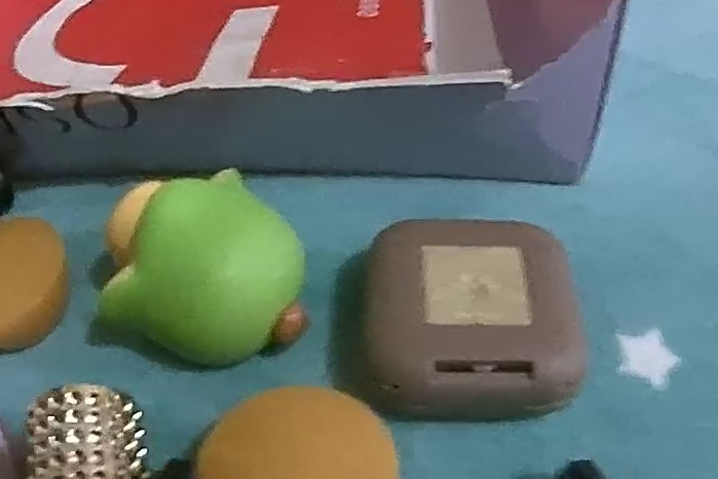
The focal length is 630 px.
Splitting the picture with one vertical line so the tan disc located at (294, 470) and the gold studded cylinder located at (88, 447) land on different sides, which side gets the tan disc located at (294, 470): left or right? -> Right.
An arm moving in from the image's right side grabs the first object it reaches horizontally. Which is it, the gold studded cylinder located at (88, 447) or the green frog toy located at (209, 280)? -> The green frog toy.
If I push the green frog toy located at (209, 280) from its right side, will it move away from the centre or toward the centre of the photo? -> Away from the centre.
If you spun the picture half a turn, which of the tan disc located at (294, 470) or the green frog toy located at (209, 280) would sit higher in the frame? -> The tan disc.
